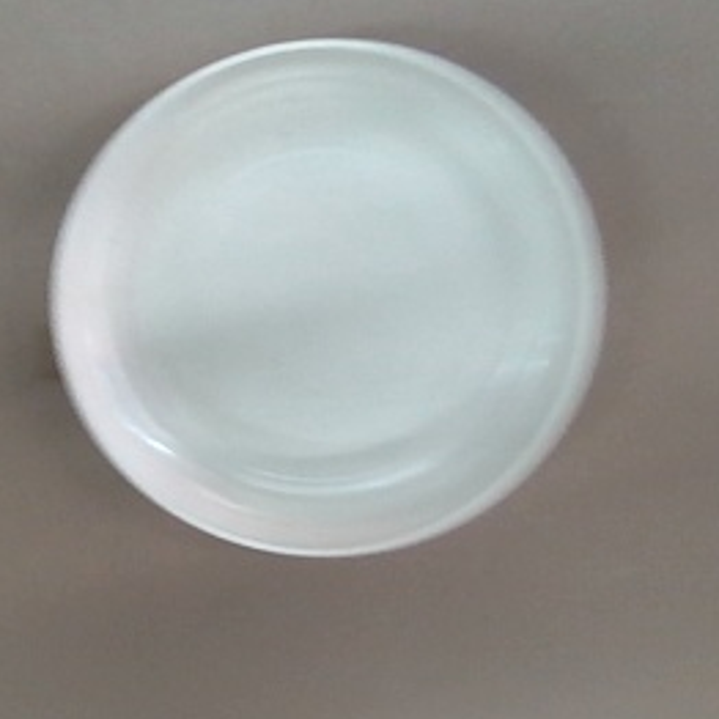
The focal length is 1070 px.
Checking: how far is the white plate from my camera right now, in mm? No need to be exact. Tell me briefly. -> The z-distance from the camera to the white plate is 409 millimeters.
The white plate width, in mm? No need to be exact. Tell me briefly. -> The real width of the white plate is roughly 204 millimeters.
